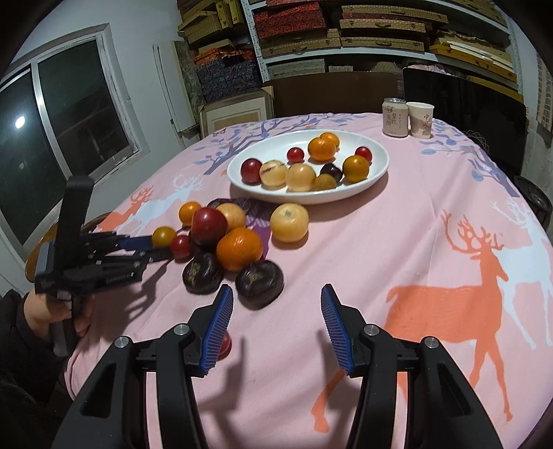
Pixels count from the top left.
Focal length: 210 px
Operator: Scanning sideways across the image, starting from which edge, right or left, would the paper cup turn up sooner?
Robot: right
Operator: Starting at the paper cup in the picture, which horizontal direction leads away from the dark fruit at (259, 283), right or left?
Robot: right
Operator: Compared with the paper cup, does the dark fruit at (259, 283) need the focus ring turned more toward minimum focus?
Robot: yes
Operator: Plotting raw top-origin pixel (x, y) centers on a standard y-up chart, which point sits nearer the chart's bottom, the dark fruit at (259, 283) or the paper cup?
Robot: the paper cup
